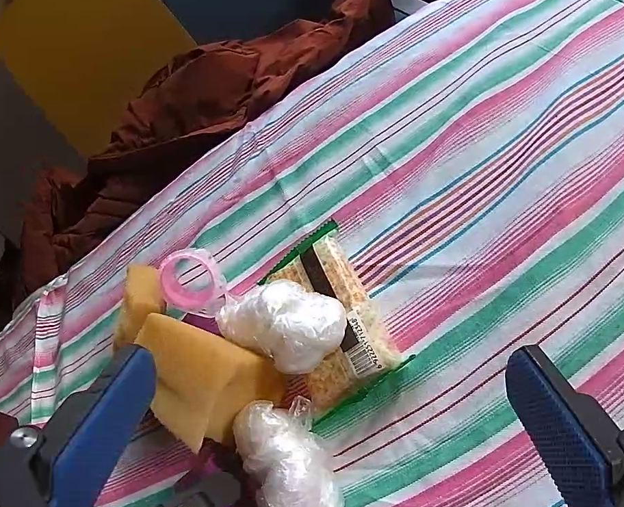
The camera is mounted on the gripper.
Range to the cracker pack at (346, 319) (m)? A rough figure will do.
0.21 meters

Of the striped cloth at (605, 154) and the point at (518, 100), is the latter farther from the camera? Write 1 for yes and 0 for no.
1

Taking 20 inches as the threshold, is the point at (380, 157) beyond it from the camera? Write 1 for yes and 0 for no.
0

